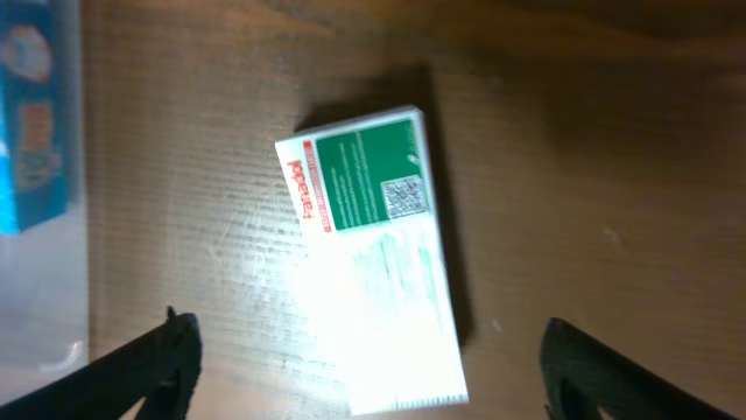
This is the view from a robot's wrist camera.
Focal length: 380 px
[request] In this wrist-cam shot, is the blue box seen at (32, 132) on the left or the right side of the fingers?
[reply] left
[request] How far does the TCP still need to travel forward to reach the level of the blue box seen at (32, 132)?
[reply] 0.071 m
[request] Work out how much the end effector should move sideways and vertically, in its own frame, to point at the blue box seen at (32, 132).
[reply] left: 0.131 m; up: 0.038 m
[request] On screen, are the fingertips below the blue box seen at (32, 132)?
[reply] yes
